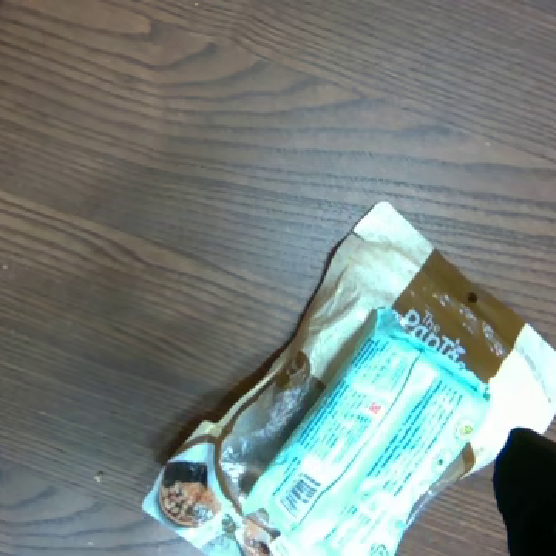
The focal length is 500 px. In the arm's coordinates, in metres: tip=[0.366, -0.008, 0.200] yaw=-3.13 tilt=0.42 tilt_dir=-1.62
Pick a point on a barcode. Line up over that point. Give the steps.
Barcode: pixel (300, 494)
Going straight down, the gripper lands at: (217, 322)
Offset right in the picture ≈ 0.042 m
Offset up in the picture ≈ -0.081 m
Picture right, in the arm's axes = (cos(yaw), sin(yaw)) = (cos(-3.13), sin(-3.13)) = (-1.000, -0.012)
Picture up, in the arm's axes = (-sin(yaw), cos(yaw)) = (0.012, -1.000)
Move = offset right × picture right + offset up × picture up = 0.042 × (-1.000, -0.012) + (-0.081) × (0.012, -1.000) = (-0.043, 0.080) m
New position = tip + move = (0.366, -0.008) + (-0.043, 0.080) = (0.323, 0.072) m
Distance to move = √((-0.043)² + 0.080²) = 0.091 m
Lined up before moving (within 0.02 m)? 0.091 ≥ 0.02, so no
